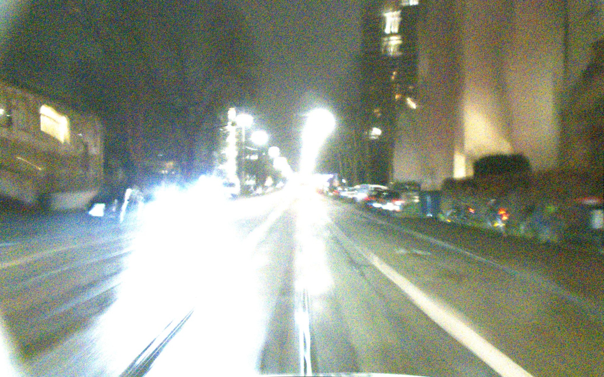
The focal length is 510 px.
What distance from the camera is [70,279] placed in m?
8.10

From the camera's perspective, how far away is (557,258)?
1091cm

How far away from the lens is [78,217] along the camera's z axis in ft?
78.1

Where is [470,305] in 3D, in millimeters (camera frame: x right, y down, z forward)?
(2153, 1515, 6706)

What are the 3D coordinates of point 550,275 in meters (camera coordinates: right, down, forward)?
(4.24, 1.49, 8.84)

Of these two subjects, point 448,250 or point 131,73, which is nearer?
point 448,250

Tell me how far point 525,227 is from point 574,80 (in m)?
11.7

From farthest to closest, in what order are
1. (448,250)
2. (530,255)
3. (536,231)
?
(536,231), (448,250), (530,255)

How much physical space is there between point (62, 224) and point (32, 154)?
1969 centimetres

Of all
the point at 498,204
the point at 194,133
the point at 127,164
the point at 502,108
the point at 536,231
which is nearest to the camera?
the point at 536,231

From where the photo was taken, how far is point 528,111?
102 feet

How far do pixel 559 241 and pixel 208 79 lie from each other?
29.0 m

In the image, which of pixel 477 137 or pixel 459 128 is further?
pixel 459 128

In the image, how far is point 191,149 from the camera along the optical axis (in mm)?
41292

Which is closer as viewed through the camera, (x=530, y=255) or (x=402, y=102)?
(x=530, y=255)

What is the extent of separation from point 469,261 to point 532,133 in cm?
2292

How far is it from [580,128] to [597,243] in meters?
8.87

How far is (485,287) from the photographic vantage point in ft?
26.2

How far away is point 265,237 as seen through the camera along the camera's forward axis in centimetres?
1502

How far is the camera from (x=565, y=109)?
24586 millimetres

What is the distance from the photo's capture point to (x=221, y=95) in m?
39.7

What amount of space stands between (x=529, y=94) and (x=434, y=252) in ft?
73.7

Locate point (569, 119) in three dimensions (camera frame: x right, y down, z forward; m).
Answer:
(12.53, -3.02, 24.20)
